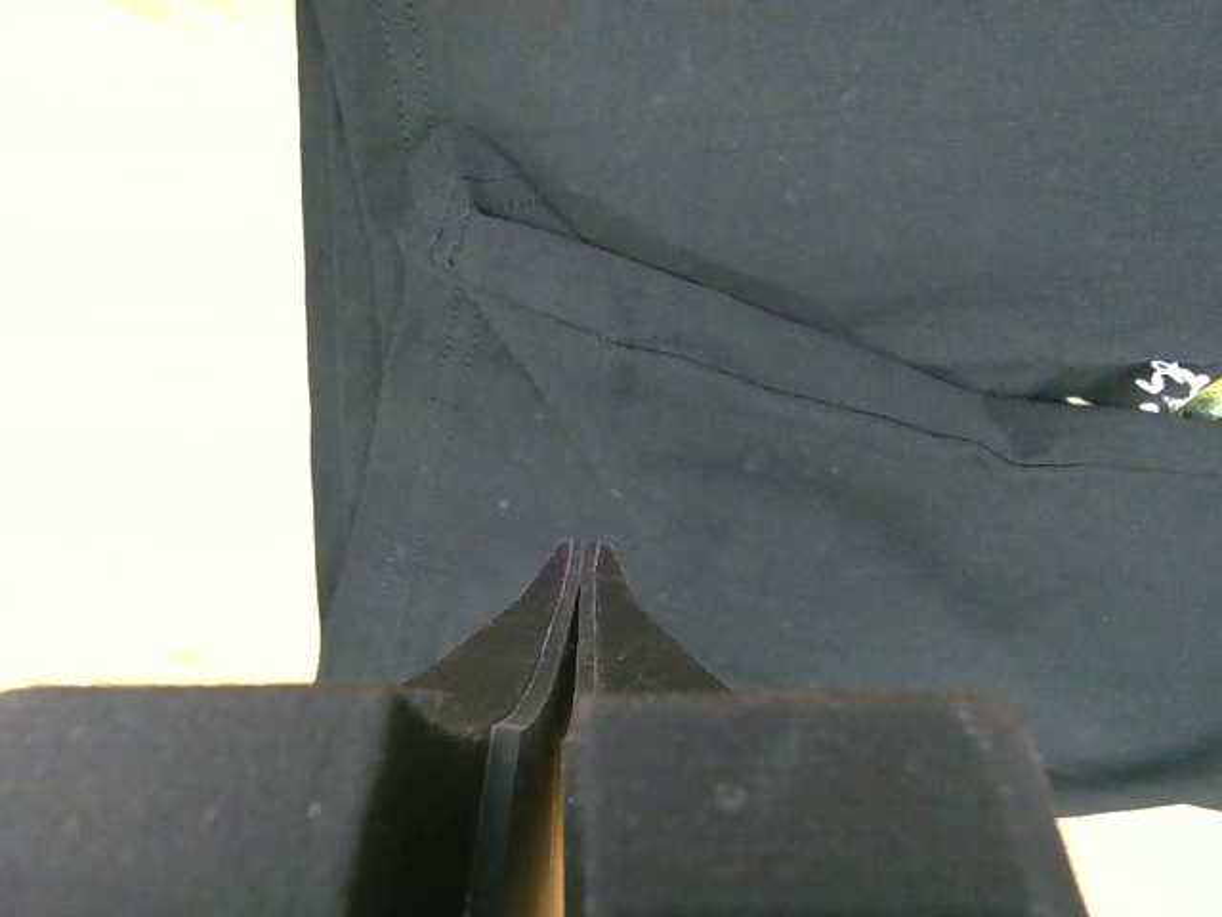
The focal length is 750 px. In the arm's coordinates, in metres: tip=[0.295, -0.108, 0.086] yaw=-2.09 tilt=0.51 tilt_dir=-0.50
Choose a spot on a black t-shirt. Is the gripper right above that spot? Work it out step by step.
Black t-shirt: pixel (764, 230)
Going straight down, the gripper lands at: (595, 456)
Error right in the picture ≈ 0.043 m
Error up in the picture ≈ 0.059 m
Picture right, in the arm's axes = (cos(yaw), sin(yaw)) = (cos(-2.09), sin(-2.09)) = (-0.496, -0.868)
Picture up, in the arm's axes = (-sin(yaw), cos(yaw)) = (0.868, -0.496)
Move = error right × picture right + error up × picture up = 0.043 × (-0.496, -0.868) + 0.059 × (0.868, -0.496) = (0.030, -0.067) m
New position = tip + move = (0.295, -0.108) + (0.030, -0.067) = (0.325, -0.175) m
Length of the move = √(0.030² + (-0.067)²) = 0.073 m
Lined up (within 0.02 m)? 0.073 ≥ 0.02, so no
